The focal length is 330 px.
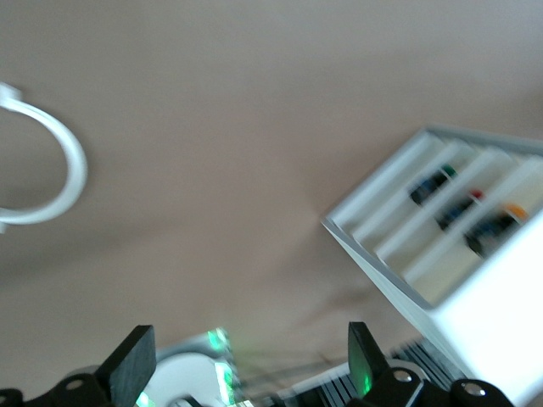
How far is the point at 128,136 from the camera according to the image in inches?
18.55

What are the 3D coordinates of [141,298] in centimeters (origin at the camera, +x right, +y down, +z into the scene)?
(-23.3, 15.9, 57.5)

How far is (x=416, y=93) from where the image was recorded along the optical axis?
1.945 feet

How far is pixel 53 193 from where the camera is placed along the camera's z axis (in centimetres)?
46.8

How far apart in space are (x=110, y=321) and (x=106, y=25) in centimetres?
46.7

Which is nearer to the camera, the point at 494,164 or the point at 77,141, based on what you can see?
the point at 77,141

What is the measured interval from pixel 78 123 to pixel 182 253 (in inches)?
10.07

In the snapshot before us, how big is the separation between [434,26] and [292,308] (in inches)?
23.24

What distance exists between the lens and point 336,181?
613 mm

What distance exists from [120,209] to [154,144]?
0.382 ft

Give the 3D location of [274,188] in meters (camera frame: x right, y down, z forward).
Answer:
(0.001, -0.033, 0.577)

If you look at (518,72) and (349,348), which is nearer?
(349,348)

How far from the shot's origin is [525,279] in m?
0.41

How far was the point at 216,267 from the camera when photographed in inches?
23.64

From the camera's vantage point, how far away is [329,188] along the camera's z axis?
2.014 feet

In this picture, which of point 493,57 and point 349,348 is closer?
point 349,348

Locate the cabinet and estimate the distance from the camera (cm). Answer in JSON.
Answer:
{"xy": [476, 306], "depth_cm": 39.7}

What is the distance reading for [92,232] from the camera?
505 mm
